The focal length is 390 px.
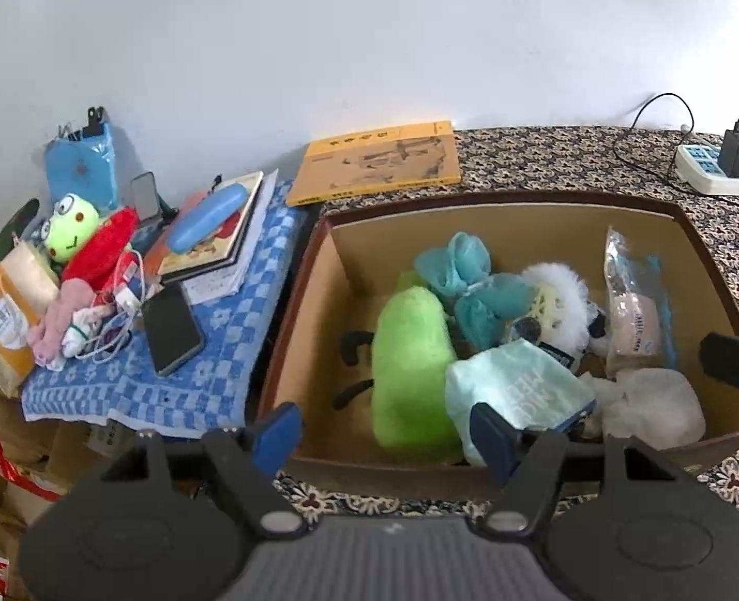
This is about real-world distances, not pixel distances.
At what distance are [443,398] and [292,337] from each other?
11.1cm

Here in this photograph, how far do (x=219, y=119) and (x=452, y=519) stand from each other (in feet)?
2.412

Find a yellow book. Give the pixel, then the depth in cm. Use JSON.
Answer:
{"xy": [379, 163], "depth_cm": 54.9}

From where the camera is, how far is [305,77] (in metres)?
0.555

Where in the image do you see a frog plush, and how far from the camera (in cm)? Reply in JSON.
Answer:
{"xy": [71, 228], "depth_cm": 54.4}

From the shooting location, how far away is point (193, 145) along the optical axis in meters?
0.661

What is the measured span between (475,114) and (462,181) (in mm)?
178

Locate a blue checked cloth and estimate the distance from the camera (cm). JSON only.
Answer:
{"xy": [219, 355], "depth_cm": 42.0}

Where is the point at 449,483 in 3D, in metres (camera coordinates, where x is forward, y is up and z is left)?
(0.192, -0.101, -0.043)

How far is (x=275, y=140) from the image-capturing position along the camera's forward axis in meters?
0.650

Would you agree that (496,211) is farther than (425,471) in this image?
Yes

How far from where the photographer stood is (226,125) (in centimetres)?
62.7

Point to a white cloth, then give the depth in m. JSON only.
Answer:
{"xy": [653, 407], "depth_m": 0.195}

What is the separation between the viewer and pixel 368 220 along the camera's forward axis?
321 millimetres

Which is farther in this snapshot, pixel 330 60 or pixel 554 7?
pixel 330 60

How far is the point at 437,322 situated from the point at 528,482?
20.4cm

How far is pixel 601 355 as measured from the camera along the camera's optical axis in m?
0.241

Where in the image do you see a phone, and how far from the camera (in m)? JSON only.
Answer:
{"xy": [172, 329], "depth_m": 0.458}

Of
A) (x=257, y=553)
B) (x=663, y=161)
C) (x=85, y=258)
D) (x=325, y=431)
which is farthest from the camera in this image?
(x=85, y=258)

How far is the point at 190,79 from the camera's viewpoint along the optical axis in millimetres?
553

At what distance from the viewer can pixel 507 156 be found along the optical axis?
1.694 ft

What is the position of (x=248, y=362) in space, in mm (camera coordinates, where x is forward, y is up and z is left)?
(401, -66, 132)

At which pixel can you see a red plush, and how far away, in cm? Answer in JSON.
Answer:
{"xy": [100, 251], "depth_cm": 54.8}
